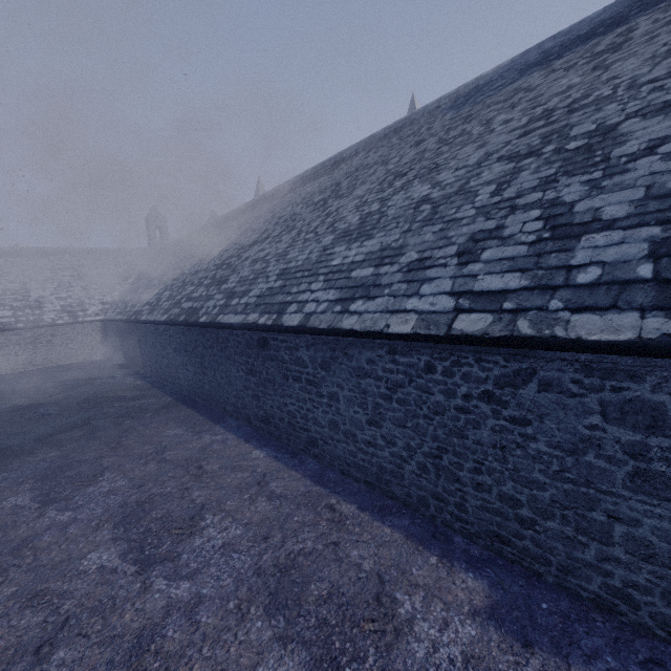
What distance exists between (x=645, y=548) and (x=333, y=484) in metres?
4.25

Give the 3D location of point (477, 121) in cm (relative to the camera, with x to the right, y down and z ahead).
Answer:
(322, -486, 760)

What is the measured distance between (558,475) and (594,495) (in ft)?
1.09

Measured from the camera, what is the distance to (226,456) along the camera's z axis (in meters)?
7.60

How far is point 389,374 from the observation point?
5.14 meters

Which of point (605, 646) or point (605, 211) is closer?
point (605, 646)

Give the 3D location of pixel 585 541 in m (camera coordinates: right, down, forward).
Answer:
(2.60, 2.15, 3.49)

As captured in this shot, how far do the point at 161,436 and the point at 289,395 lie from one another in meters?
4.31

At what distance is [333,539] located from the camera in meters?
4.79

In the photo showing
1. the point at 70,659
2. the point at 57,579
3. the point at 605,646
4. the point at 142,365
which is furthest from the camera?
the point at 142,365

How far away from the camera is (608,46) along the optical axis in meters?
6.21

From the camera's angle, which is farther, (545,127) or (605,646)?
(545,127)

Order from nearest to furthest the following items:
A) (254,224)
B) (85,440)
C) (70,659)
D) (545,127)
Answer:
(70,659)
(545,127)
(85,440)
(254,224)

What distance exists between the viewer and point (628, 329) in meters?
2.89

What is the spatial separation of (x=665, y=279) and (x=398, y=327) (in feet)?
8.80

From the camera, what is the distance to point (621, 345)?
289 centimetres

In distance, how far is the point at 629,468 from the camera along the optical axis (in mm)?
3125

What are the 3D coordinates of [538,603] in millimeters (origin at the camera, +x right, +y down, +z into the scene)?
(2180, 2879, 3605)

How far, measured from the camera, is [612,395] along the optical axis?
313 cm

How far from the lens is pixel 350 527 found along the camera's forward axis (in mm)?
4992

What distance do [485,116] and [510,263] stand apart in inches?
207

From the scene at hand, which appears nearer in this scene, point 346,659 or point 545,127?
point 346,659

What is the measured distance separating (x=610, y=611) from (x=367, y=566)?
2.55 metres
